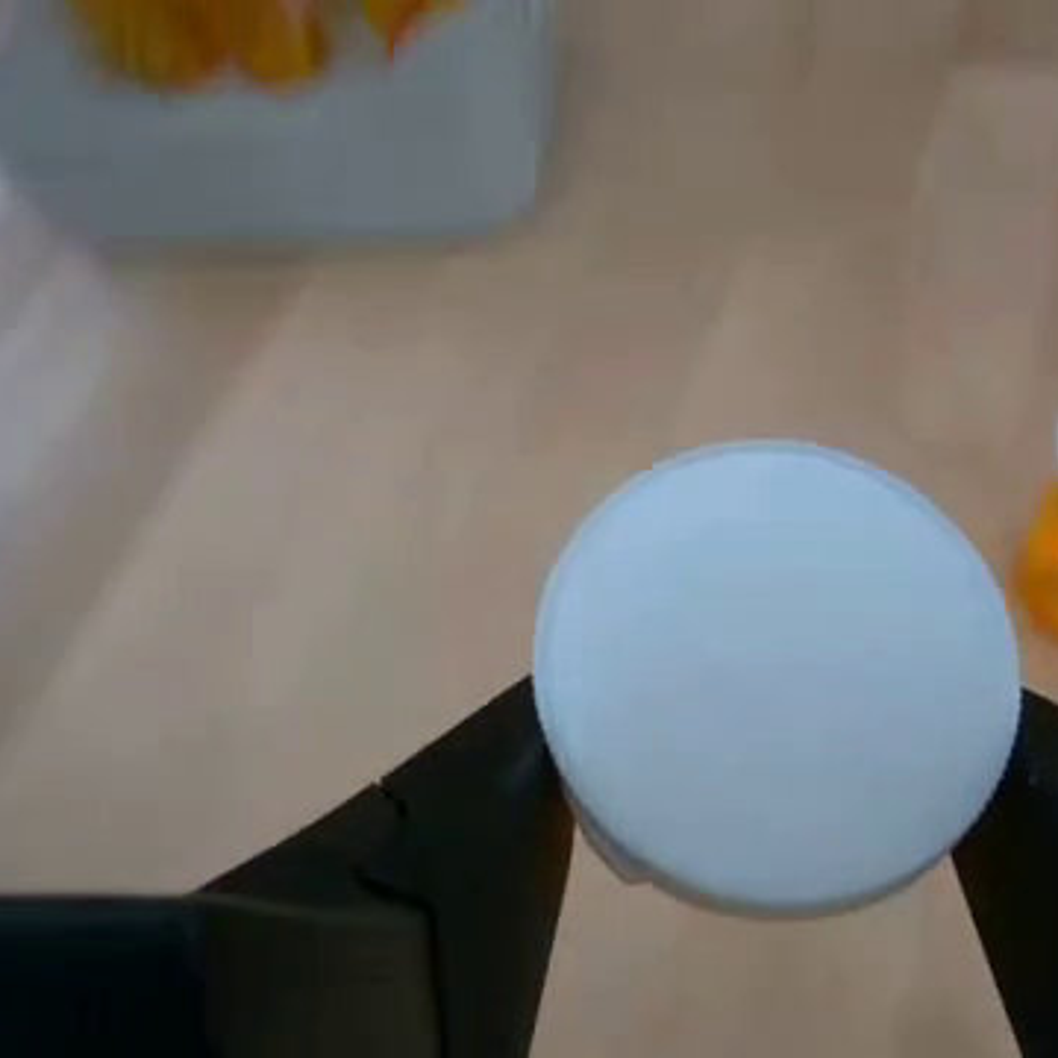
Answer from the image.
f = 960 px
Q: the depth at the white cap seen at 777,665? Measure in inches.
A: 3.5
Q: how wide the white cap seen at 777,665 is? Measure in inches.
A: 1.7
